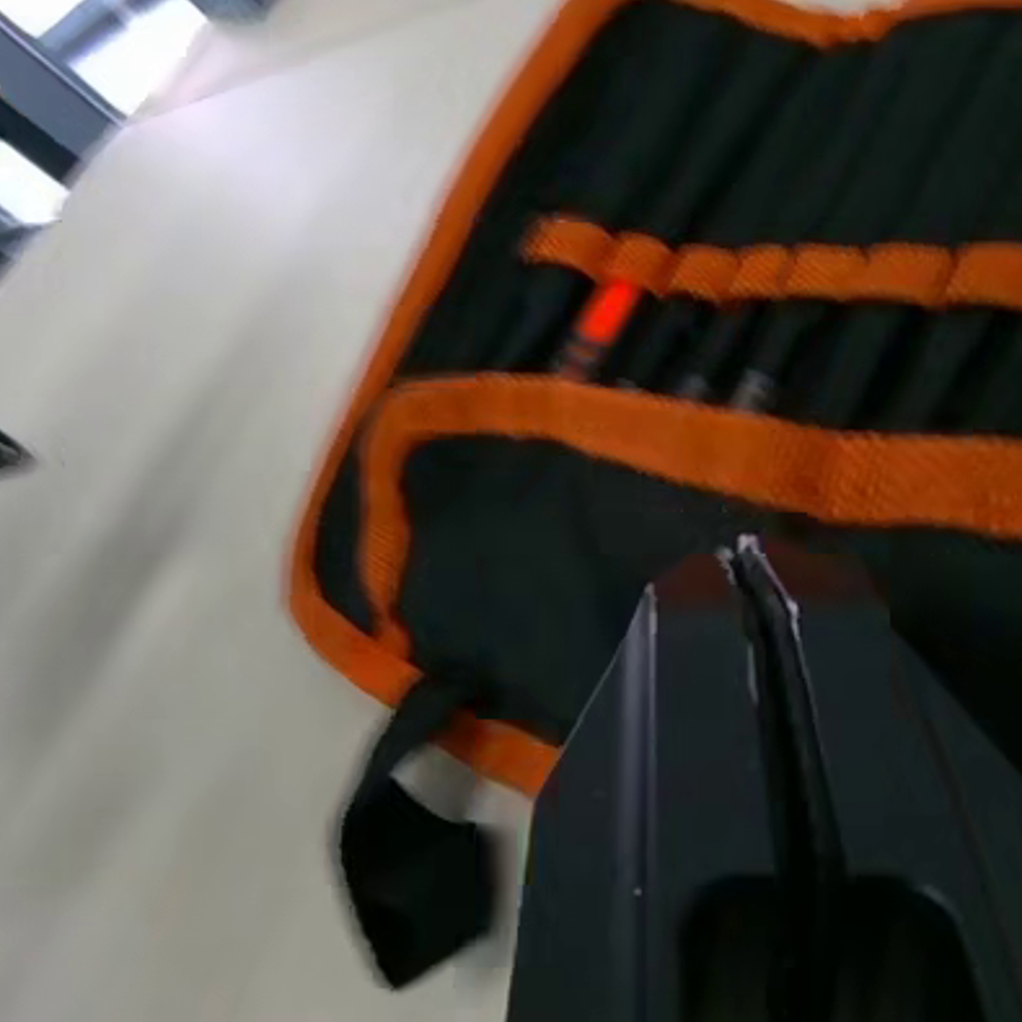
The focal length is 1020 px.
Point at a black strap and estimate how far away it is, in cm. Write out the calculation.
Location: (415, 862)
Edges: (337, 840), (473, 824)
Apparent size = sqrt((473 - 337)^2 + (840 - 824)^2) = 137 px
True size: about 2.2 cm
Depth = focal length * true size / apparent size = 1020 * 2.2 / 137 = 16.4 cm
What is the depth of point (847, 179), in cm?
17.7
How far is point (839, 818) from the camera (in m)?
0.060
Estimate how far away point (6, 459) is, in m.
0.218
